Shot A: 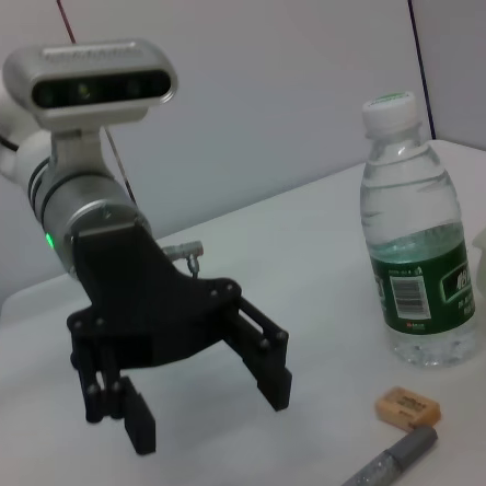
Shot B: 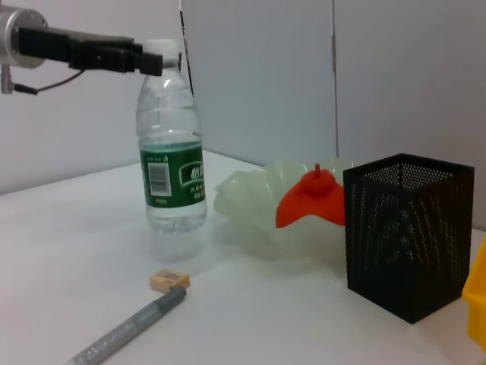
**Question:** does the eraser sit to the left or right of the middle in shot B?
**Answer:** left

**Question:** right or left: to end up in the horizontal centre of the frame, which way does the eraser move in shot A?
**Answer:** left

